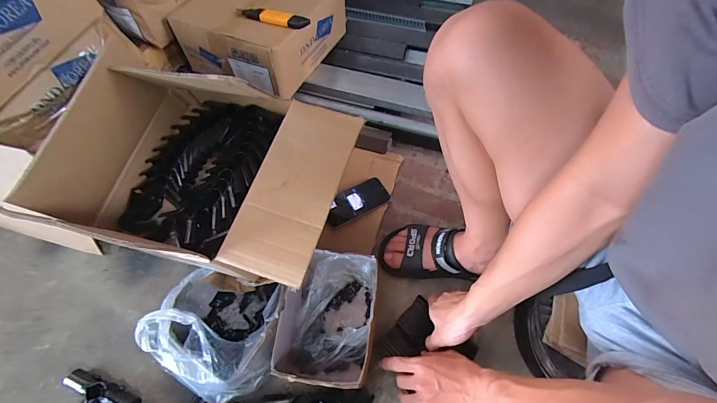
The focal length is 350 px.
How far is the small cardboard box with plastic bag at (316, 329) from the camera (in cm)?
61.2
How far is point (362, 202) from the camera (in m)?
0.763
